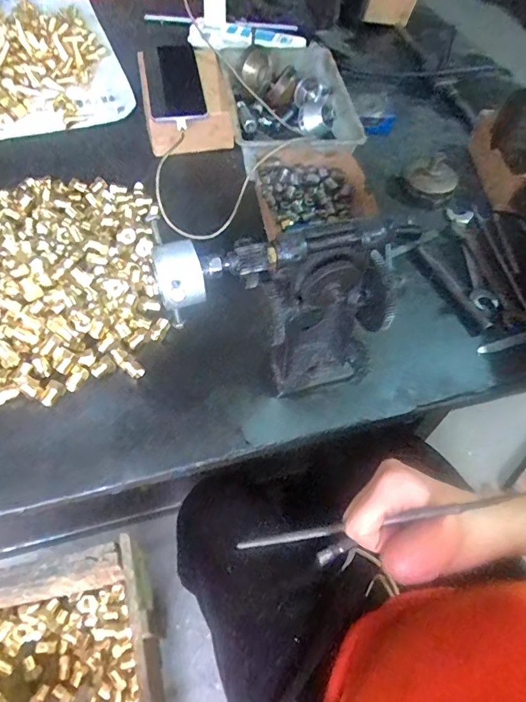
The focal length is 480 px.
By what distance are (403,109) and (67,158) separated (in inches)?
22.74

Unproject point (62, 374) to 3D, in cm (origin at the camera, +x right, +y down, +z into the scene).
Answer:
(-19.3, 2.2, 45.7)

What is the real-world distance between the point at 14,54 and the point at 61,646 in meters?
0.84

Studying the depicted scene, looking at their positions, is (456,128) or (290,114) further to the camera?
(456,128)

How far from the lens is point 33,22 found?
30.92 inches

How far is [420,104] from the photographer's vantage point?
82.0 cm

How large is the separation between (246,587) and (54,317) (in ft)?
1.16

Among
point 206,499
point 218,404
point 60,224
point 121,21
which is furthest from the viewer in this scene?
point 121,21

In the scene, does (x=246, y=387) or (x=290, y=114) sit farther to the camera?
(x=290, y=114)

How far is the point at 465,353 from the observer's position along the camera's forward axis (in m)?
0.54

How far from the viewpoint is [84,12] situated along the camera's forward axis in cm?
89.8

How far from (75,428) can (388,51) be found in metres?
0.89

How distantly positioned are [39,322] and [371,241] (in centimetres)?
33.8

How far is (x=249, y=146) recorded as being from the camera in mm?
610

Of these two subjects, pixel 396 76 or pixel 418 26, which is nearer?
pixel 396 76

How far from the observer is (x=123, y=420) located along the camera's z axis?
46.5 centimetres

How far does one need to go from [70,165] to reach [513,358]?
646 millimetres

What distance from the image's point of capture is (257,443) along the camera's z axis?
0.46 metres

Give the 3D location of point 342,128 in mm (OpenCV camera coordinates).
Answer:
(113, -314, 673)

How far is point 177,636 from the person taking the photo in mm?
869

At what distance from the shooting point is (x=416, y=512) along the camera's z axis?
29.9cm

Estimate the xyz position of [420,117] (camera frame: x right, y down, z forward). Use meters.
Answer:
(0.275, -0.408, 0.830)

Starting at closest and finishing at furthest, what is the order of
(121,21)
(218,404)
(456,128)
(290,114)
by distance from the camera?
(218,404) → (290,114) → (456,128) → (121,21)
